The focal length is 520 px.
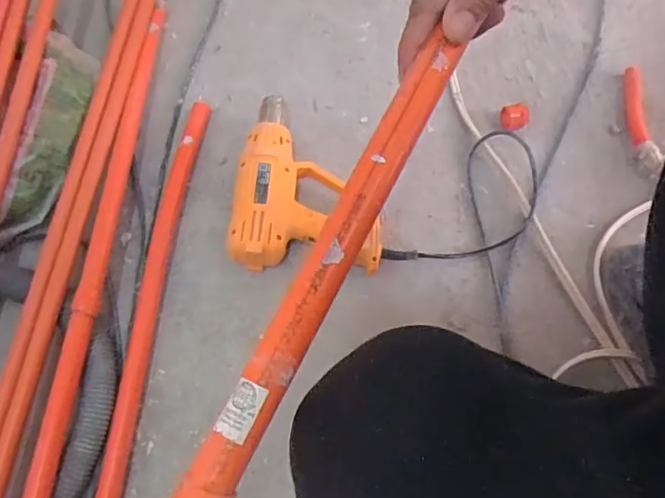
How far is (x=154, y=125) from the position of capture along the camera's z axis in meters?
0.757

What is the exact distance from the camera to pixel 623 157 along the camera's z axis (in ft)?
2.481

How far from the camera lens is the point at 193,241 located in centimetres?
69.5

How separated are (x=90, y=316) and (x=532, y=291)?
54.0cm

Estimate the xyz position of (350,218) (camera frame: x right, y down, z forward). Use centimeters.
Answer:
(1.0, -1.6, 28.1)

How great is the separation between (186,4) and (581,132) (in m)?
0.653

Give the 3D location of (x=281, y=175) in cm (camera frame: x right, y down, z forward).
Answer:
(-6.6, -9.5, 67.4)

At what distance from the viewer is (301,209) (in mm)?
669

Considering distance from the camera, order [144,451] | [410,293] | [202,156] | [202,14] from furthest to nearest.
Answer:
[202,14] > [202,156] > [410,293] > [144,451]

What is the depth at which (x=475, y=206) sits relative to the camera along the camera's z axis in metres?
0.723

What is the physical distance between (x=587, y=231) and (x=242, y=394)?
60.9cm

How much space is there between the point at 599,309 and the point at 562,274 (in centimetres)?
6.1

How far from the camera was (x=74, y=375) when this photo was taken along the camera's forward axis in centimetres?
60.0

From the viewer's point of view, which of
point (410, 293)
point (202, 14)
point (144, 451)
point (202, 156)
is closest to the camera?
point (144, 451)

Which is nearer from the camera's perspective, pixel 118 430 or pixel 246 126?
pixel 118 430

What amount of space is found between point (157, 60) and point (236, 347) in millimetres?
462

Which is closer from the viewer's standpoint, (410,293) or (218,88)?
(410,293)

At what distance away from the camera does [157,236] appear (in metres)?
0.699

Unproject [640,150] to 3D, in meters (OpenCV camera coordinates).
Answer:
(0.430, -0.138, 0.733)

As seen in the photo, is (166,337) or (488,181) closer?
(166,337)

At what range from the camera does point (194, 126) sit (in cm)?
73.4

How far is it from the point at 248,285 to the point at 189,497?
1.449ft

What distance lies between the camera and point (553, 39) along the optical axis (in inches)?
33.13
